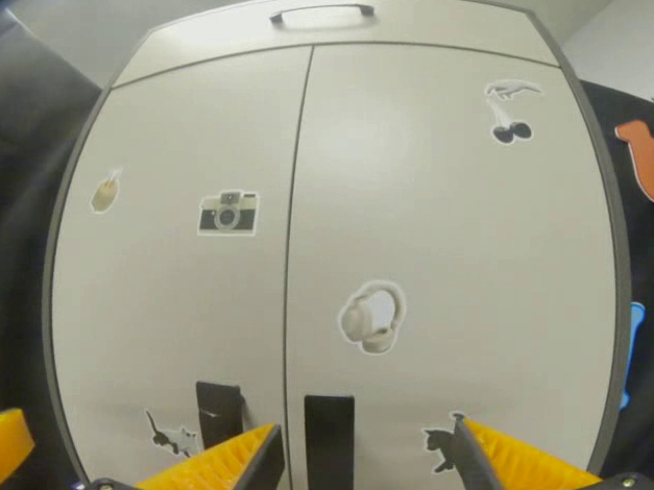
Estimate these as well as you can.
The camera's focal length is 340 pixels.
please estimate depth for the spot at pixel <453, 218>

Close to 226 millimeters.

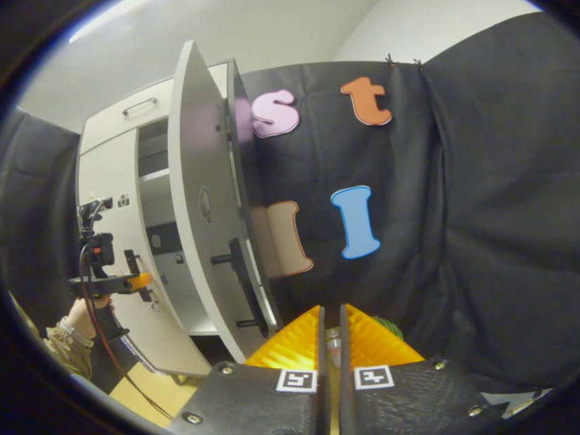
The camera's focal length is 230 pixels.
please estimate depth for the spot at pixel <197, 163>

Close to 269 millimeters.

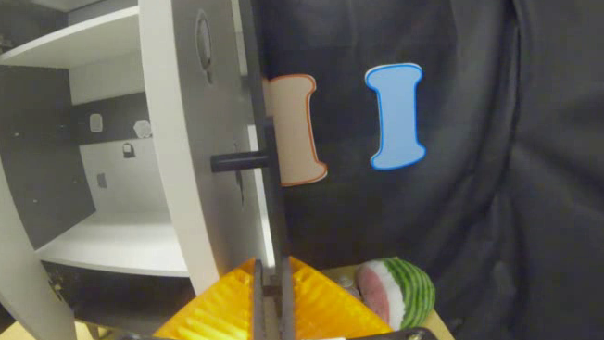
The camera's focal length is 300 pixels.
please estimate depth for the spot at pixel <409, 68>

Close to 706 millimeters.

